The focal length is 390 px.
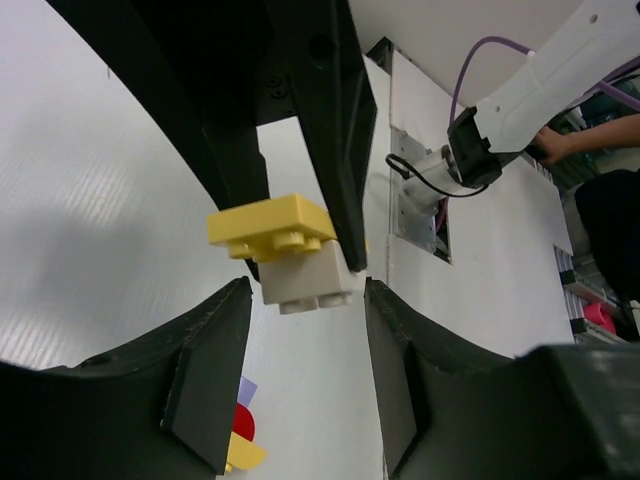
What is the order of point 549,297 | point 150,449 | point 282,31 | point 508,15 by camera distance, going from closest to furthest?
point 150,449
point 282,31
point 508,15
point 549,297

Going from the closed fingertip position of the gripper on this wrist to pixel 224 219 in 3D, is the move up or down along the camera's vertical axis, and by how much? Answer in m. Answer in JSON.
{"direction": "up", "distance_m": 0.025}

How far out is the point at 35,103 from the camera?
1.034ft

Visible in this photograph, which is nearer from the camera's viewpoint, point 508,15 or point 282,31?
point 282,31

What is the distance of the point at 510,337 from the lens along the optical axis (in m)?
0.633

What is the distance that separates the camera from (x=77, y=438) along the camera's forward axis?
0.174 feet

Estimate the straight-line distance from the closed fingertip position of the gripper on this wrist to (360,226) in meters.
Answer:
0.032

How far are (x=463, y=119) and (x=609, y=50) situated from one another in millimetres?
165

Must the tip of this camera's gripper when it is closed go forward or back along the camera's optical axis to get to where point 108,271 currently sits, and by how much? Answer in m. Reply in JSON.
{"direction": "forward", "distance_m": 0.156}

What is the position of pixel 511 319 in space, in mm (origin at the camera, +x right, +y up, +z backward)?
(315, -133, -653)

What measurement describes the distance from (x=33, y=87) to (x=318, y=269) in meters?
0.327

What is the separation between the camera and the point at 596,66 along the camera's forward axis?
1.117ft

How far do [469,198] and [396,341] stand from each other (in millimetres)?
678

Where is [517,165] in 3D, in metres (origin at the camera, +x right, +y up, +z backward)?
(0.461, 0.178, -0.928)

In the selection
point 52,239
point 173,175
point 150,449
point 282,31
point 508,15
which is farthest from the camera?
point 508,15

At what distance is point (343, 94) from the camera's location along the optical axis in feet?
0.499

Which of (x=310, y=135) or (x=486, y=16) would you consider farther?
(x=486, y=16)

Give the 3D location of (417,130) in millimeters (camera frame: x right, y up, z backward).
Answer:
(162, 190, -676)

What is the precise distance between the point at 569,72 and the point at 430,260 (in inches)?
11.43

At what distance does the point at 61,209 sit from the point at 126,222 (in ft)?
0.153

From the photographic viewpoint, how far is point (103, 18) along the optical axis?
0.362 ft

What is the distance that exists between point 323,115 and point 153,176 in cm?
27.6

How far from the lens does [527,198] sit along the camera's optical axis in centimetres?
89.1

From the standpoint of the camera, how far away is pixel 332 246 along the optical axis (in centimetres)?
13.8

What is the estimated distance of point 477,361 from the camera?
0.071m

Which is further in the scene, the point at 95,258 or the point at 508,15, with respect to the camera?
the point at 508,15

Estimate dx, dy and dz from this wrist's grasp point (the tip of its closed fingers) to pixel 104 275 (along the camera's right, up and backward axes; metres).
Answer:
(-0.164, -0.009, -0.153)
